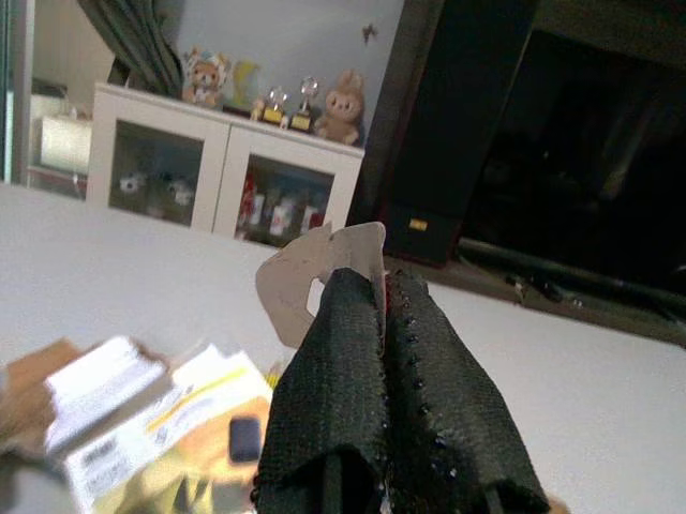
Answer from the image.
Q: How far off is the point at (190, 185) from whoever took this picture? Report lengths in inches. Just the number.
A: 46.0
Q: What's the 3D distance the point at (190, 185) to the point at (281, 217)? Report lengths in inches. Just the number.
A: 10.1
Q: Where along the depth axis is the point at (281, 217), counting from the camera? Report lengths in inches. Just the number.
A: 47.3
Q: How far does the point at (129, 417) sit from the point at (376, 326)? Report lengths in inches. Just the number.
A: 8.8
Q: Could you estimate how far the point at (209, 434) is from the camera? Report lengths in inches. Just the number.
A: 9.2
